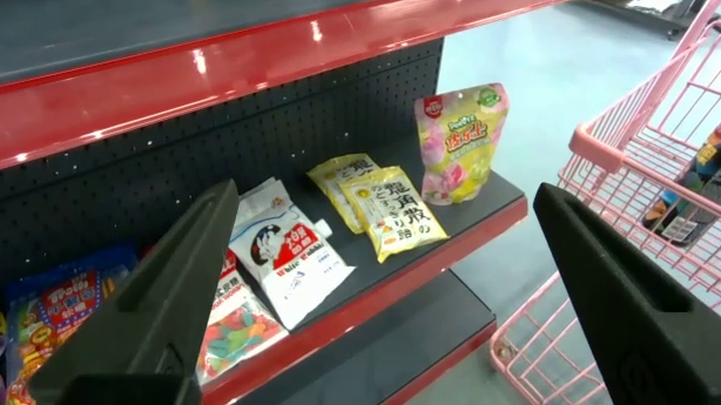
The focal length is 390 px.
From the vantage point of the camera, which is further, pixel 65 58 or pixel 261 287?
pixel 261 287

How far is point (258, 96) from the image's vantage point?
0.632 m

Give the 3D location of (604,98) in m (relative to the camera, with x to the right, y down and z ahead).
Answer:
(1.307, -0.559, 2.057)

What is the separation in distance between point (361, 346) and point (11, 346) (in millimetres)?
634

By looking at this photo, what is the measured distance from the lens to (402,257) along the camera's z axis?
62.7 centimetres

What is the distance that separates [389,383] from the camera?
0.851m

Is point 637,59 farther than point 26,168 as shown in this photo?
Yes

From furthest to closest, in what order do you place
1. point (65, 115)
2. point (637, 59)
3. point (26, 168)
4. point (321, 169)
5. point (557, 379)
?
point (637, 59) > point (557, 379) > point (321, 169) > point (26, 168) > point (65, 115)

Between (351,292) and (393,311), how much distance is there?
0.413 meters

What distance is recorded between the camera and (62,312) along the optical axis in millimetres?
517

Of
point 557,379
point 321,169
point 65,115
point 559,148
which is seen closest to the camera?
point 65,115

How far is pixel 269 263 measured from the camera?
57.2cm

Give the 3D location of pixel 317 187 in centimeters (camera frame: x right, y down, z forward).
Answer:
(-8.2, -2.8, 74.4)

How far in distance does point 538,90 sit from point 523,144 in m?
0.485

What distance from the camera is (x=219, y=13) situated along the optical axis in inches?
10.81

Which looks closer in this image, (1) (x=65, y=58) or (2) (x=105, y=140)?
(1) (x=65, y=58)

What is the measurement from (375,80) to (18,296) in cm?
66.8

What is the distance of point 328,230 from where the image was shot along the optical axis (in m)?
0.644

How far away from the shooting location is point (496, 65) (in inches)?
90.42

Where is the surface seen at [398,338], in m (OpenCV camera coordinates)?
(0.093, 0.330, 0.914)

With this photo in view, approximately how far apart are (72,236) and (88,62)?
0.478m

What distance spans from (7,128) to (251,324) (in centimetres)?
38.2

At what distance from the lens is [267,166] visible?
0.715 metres
